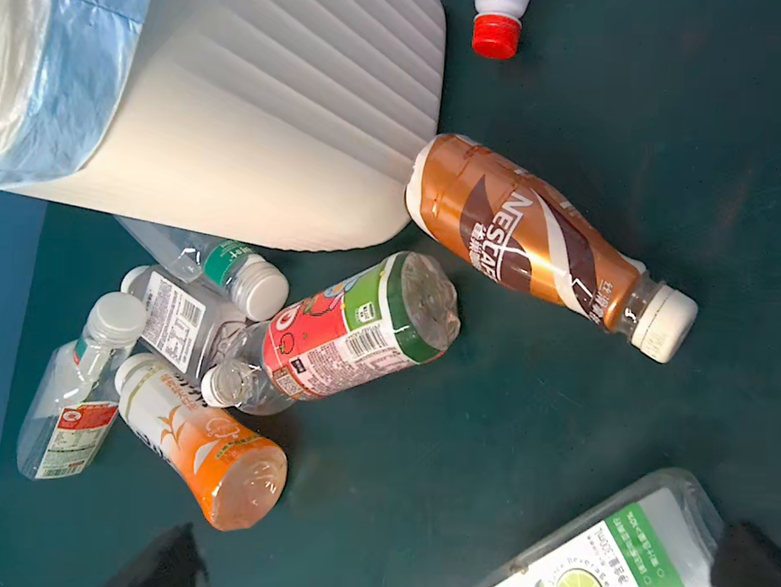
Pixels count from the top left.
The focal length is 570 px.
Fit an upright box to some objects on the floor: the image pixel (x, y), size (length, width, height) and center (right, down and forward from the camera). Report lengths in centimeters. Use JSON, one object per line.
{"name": "orange plastic bottle", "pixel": [514, 227], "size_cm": [15.2, 5.3, 6.5], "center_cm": [8.4, -2.3, 29.3]}
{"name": "white bottle red cap", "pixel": [495, 36], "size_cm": [2.4, 2.2, 3.1], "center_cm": [7.4, -15.4, 35.1]}

